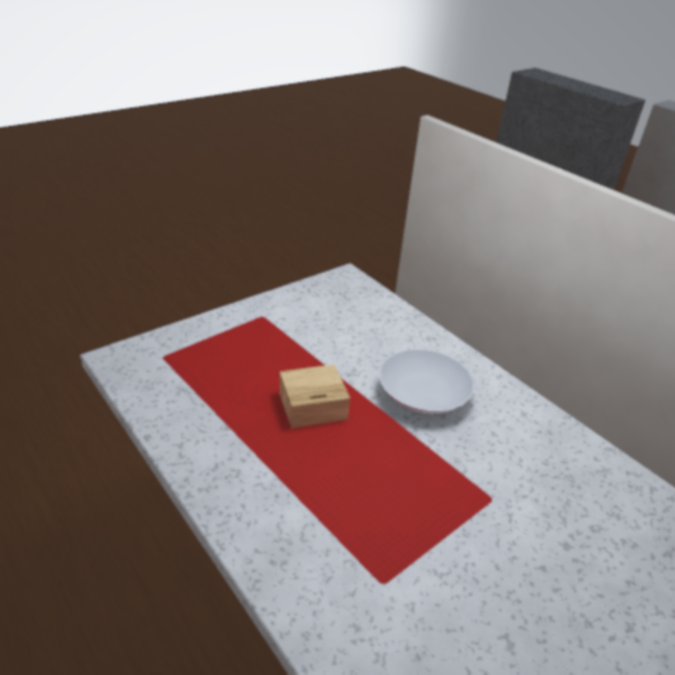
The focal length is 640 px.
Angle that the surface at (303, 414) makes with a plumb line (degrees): 0 degrees
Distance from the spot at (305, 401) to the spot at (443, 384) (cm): 26.0 centimetres
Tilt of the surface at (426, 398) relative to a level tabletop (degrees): 0 degrees
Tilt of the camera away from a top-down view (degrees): 54 degrees
